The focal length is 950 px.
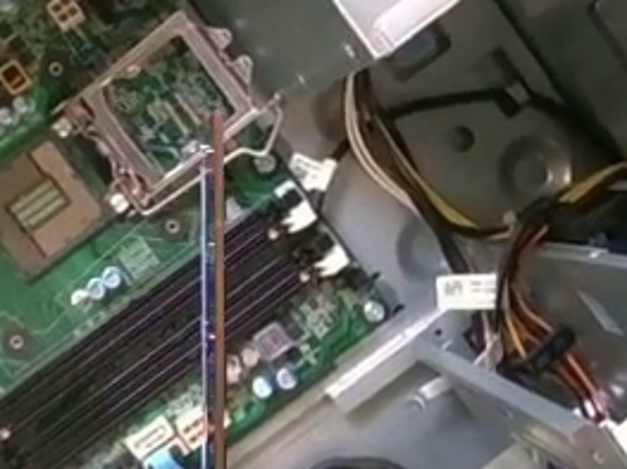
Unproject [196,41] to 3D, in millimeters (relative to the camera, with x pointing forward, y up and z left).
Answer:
(337, 69, 42)

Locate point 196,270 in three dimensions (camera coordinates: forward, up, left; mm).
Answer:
(355, -13, 45)

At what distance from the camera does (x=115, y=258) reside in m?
0.356

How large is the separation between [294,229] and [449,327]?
78 millimetres

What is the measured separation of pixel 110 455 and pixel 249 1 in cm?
18.3

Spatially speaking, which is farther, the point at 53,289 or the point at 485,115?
the point at 485,115

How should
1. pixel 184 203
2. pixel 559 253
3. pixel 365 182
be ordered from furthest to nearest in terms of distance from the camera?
pixel 365 182 → pixel 184 203 → pixel 559 253

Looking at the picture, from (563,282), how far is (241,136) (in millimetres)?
124

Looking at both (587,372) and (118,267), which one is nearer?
(118,267)

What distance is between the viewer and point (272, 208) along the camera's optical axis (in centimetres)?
35.9

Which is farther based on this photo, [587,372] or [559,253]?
[587,372]

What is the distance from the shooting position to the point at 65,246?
349 millimetres

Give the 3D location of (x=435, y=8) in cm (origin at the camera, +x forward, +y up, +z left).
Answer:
(23.0, 5.3, -2.8)

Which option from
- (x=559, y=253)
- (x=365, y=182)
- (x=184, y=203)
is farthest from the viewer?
(x=365, y=182)

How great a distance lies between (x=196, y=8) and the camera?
356 millimetres

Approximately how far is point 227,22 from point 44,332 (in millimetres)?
135

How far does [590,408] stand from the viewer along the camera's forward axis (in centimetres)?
38.5

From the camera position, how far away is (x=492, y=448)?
39.3 centimetres

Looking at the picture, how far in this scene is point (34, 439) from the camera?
1.141ft

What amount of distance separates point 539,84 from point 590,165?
3.8 cm

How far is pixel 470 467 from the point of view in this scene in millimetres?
396

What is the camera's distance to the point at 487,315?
375 mm

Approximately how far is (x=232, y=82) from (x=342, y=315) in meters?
0.102
